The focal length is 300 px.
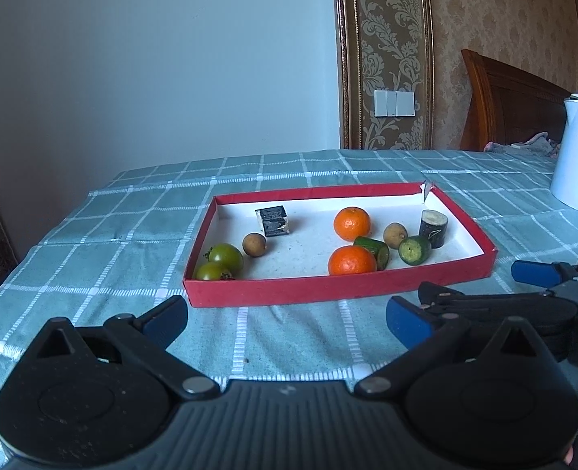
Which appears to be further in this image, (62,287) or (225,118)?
(225,118)

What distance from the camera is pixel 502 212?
40.3cm

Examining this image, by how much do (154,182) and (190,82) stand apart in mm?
379

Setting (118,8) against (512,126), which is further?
(512,126)

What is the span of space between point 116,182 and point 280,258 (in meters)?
0.520

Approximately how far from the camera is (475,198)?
451mm

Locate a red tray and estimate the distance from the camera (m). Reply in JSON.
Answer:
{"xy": [336, 288], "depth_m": 0.259}

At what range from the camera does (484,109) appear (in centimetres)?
95.8

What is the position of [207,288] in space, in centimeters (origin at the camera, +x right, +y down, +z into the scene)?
(-7.1, 4.6, 25.3)

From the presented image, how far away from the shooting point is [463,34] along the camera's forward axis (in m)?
0.917

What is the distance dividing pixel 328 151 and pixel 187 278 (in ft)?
1.760

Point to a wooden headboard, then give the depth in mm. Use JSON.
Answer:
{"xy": [506, 101], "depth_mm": 1018}

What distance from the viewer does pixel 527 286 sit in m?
0.251

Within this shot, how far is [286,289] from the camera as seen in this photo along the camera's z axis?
0.841ft

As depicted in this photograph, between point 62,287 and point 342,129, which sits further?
point 342,129

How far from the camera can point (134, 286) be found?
299 millimetres

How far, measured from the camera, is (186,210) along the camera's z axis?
0.460m

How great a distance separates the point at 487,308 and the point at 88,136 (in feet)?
3.291

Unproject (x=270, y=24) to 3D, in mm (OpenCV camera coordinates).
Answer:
(-54, -637, 752)
